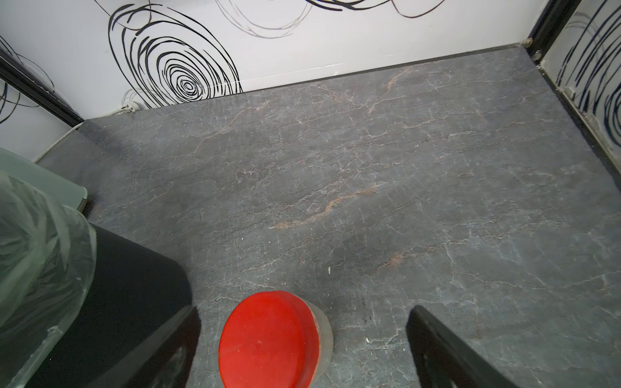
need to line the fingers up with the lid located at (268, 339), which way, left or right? Left
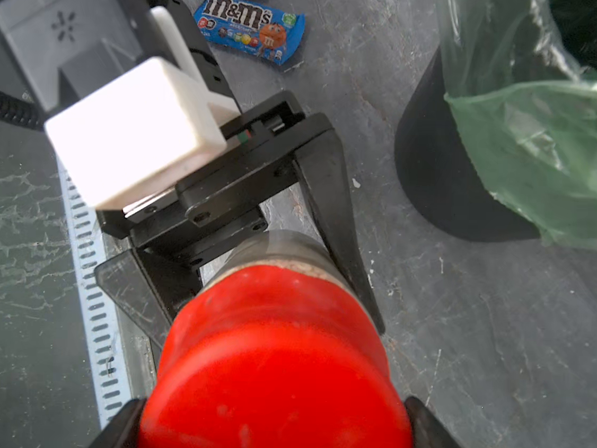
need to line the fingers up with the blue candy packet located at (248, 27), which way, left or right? Left
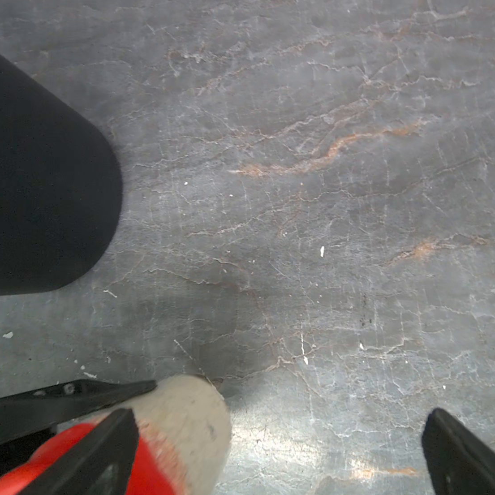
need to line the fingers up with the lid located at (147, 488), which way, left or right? Left
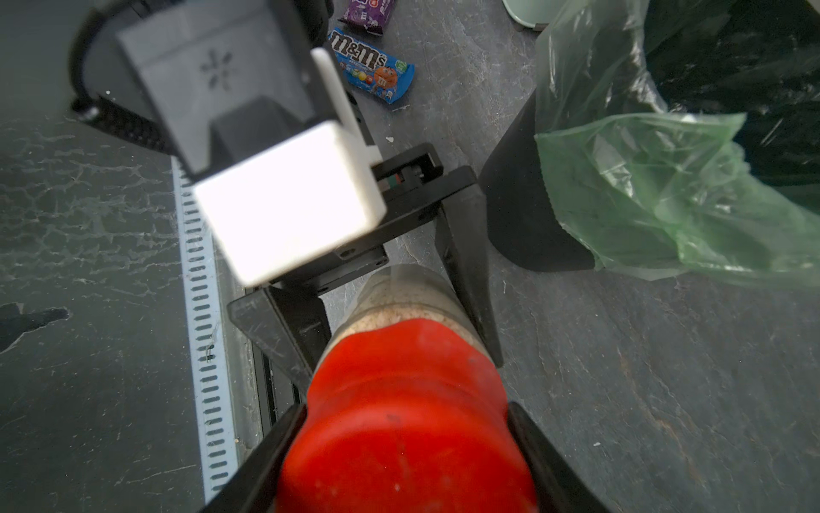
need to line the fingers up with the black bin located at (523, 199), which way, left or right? Right
